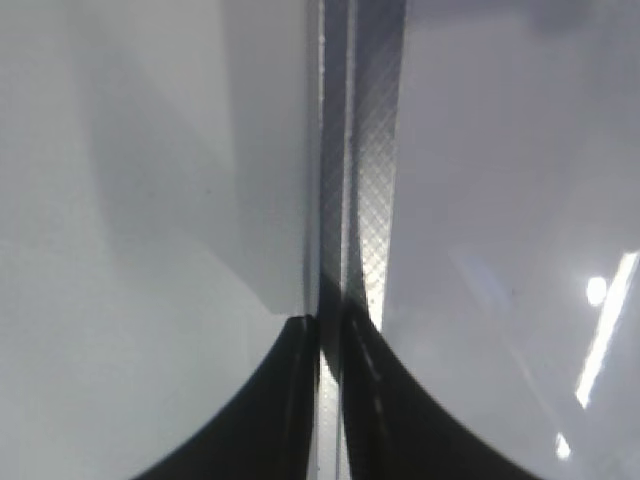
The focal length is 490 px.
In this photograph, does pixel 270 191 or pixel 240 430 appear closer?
pixel 240 430

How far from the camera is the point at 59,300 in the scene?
0.13m

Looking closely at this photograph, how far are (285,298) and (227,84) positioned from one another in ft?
0.18

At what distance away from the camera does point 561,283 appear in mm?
122

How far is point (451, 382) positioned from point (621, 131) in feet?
0.25

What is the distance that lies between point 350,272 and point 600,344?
7.1 cm

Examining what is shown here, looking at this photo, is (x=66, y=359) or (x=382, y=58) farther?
(x=66, y=359)

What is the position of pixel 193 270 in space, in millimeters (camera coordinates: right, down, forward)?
(-32, 11, 122)

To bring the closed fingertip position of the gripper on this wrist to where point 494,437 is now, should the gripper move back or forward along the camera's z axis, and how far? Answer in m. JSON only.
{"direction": "forward", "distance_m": 0.031}

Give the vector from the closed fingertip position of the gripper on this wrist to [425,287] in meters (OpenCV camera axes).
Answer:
(0.024, -0.017, 0.004)

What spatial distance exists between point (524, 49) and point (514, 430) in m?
0.11

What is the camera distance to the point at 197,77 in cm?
9.9

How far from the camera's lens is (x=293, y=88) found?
99 millimetres

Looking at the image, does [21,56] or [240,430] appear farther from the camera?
[21,56]

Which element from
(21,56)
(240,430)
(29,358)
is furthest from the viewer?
(29,358)

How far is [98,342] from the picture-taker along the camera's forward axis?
13.4 cm

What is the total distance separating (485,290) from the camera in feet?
0.41

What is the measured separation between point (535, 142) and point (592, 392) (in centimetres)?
7.9

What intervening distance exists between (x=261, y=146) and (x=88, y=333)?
7.3 centimetres

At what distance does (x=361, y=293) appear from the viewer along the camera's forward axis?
121mm

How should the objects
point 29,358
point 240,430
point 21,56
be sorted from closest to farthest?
1. point 240,430
2. point 21,56
3. point 29,358

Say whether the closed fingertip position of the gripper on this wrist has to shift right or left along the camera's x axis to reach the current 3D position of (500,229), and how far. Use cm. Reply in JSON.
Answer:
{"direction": "right", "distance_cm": 3.9}

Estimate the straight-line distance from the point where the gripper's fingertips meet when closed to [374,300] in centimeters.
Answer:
1.8

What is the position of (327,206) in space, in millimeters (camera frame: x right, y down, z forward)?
(1, -4, 110)

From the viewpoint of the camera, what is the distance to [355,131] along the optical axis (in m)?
0.10

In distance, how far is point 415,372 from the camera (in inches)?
5.41

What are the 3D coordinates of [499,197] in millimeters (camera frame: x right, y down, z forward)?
(40, -6, 111)
